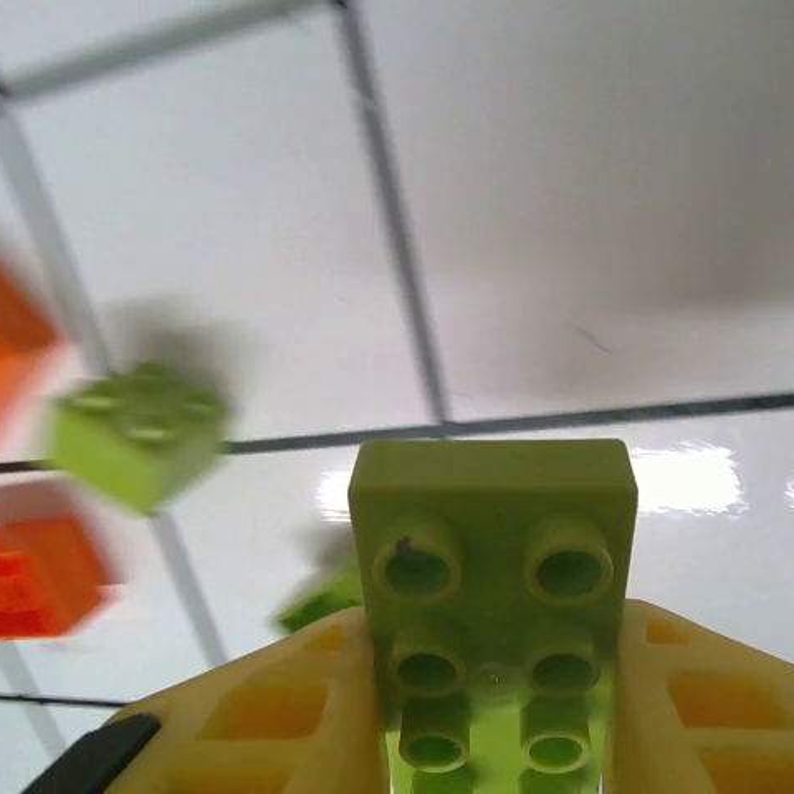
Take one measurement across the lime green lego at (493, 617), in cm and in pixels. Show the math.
Physical size ≈ 3.0 cm
Edge pixels: (368, 617), (621, 617)
Apparent size = 621 - 368 = 253 px
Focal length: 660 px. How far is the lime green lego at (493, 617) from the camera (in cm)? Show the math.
Distance from the camera = focal length · physical size / apparent size = 660 · 3.0 / 253 = 7.8 cm
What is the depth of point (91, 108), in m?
0.158
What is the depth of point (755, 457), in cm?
14.7
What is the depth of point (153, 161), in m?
0.159
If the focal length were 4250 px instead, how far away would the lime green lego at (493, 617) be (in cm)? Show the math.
Distance from the camera = focal length · physical size / apparent size = 4250 · 3.0 / 253 = 50.4 cm
